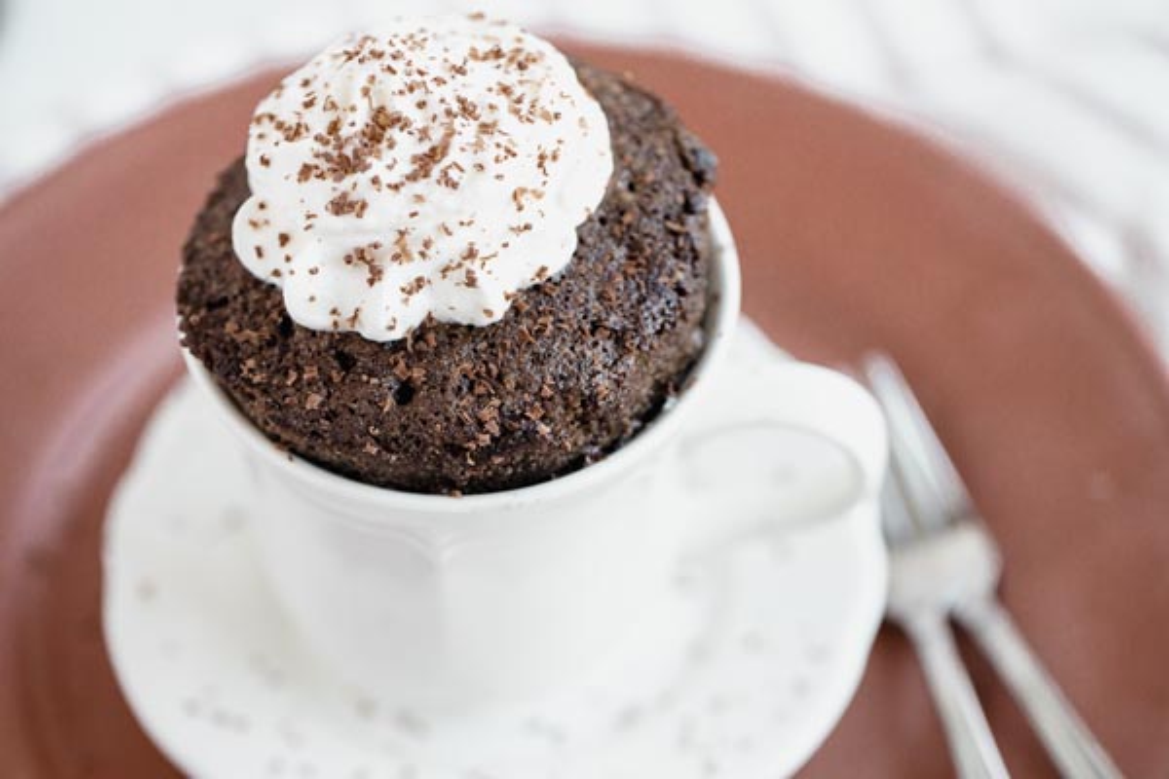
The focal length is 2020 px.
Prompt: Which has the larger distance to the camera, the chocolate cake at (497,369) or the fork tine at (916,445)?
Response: The fork tine

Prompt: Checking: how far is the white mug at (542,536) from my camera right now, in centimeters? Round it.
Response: 31 cm

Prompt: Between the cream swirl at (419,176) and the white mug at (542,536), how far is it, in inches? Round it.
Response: 2 in

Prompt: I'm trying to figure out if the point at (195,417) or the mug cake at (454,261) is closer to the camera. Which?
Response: The mug cake at (454,261)

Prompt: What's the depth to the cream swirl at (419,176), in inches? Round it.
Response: 11 in

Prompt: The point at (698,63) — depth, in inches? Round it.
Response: 17 in

